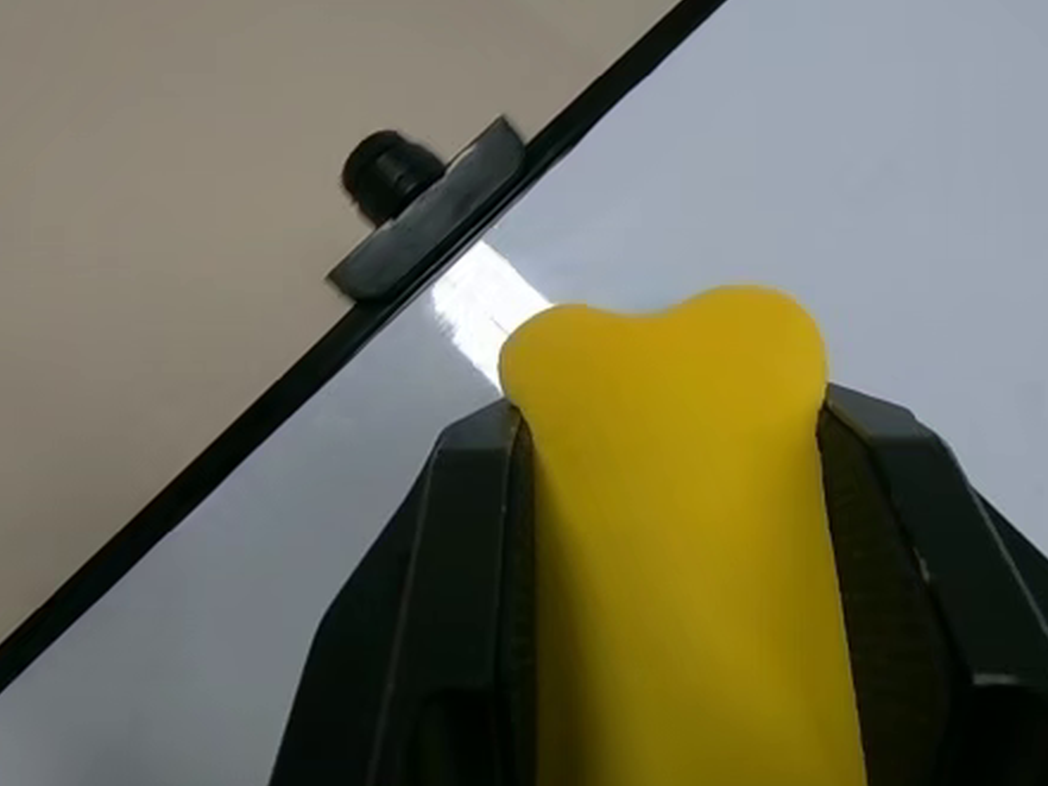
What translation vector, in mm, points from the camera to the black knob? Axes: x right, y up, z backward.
(-26, 23, -129)
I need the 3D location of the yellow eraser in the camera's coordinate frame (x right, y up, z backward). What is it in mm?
(11, -35, -82)
